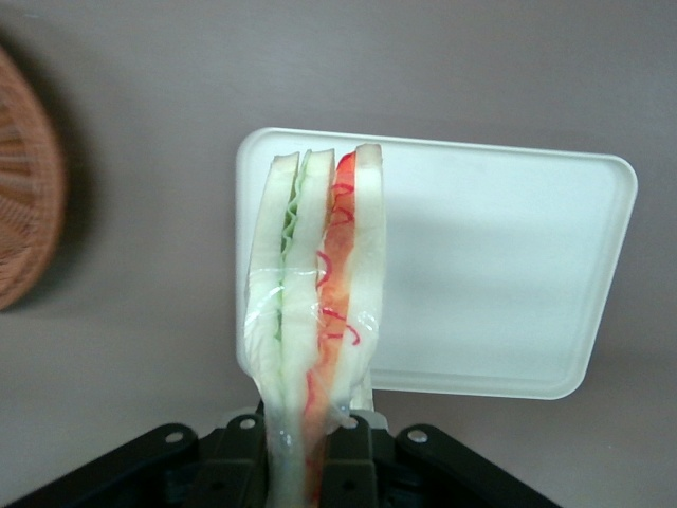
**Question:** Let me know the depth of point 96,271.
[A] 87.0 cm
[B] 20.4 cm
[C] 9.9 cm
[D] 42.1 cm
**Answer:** [D] 42.1 cm

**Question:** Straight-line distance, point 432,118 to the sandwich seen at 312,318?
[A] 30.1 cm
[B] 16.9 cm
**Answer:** [A] 30.1 cm

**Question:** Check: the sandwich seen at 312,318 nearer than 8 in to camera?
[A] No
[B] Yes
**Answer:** [B] Yes

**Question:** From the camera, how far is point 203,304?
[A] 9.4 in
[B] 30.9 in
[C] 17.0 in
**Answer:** [C] 17.0 in

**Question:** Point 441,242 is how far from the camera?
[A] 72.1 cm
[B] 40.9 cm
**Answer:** [B] 40.9 cm

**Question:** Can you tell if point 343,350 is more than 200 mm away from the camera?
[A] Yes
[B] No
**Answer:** [B] No

